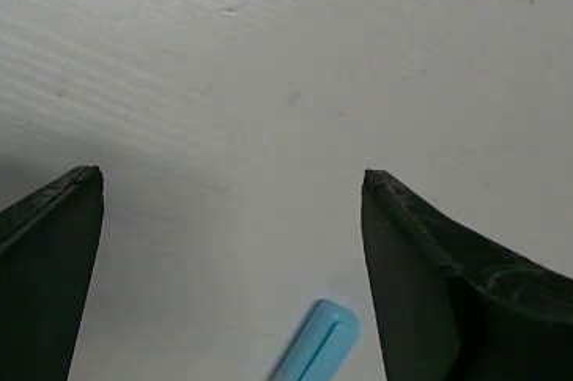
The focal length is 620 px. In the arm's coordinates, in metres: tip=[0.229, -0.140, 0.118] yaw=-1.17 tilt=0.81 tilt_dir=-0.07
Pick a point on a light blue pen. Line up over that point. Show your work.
Light blue pen: at (320, 347)
Going straight down, the gripper lands at: (126, 111)
Gap right in the image: about 0.082 m
Gap up in the image: about -0.115 m
Image right, in the arm's axes = (cos(yaw), sin(yaw)) = (cos(-1.17), sin(-1.17)) = (0.390, -0.921)
Image up, in the arm's axes = (-sin(yaw), cos(yaw)) = (0.921, 0.390)
Move = gap right * image right + gap up * image up = 0.082 * (0.390, -0.921) + (-0.115) * (0.921, 0.390) = (-0.074, -0.120) m
New position = tip + move = (0.229, -0.140) + (-0.074, -0.120) = (0.155, -0.260) m
Distance to move = sqrt((-0.074)^2 + (-0.120)^2) = 0.141 m
Lined up before moving (within 0.02 m)? 0.141 >= 0.02, so no
